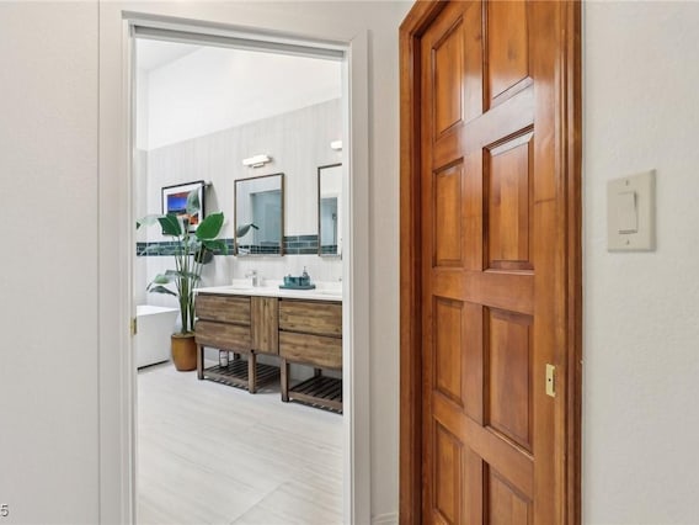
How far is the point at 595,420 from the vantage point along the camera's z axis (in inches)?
27.8

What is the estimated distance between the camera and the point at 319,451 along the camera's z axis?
2359mm

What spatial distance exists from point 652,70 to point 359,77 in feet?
3.55

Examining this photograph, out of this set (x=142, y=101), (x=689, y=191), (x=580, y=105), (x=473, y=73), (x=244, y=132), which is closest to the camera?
(x=689, y=191)

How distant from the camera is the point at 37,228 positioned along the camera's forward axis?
3.94ft

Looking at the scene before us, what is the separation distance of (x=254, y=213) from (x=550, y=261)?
3.41 meters

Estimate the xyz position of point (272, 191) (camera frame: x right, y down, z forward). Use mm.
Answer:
(-770, -701, 3732)

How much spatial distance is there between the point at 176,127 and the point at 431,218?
4165 mm

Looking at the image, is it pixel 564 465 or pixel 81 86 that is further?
pixel 81 86

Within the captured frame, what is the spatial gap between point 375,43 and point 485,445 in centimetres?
148

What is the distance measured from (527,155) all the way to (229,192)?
3.62 metres

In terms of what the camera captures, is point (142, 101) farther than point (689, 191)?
Yes

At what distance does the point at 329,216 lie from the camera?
3.41m

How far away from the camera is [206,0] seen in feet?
4.39

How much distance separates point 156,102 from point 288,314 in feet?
11.6

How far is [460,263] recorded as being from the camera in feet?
3.98

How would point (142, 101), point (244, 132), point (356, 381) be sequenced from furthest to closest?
1. point (142, 101)
2. point (244, 132)
3. point (356, 381)

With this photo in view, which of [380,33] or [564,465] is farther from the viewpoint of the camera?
[380,33]

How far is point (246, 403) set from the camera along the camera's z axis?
10.1ft

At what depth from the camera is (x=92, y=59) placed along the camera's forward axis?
4.09 ft

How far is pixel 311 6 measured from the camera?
1.45 meters

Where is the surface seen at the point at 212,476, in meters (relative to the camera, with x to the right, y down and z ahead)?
(-0.76, 1.18, 2.06)

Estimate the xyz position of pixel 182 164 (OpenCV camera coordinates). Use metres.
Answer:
(-1.99, -1.16, 4.43)
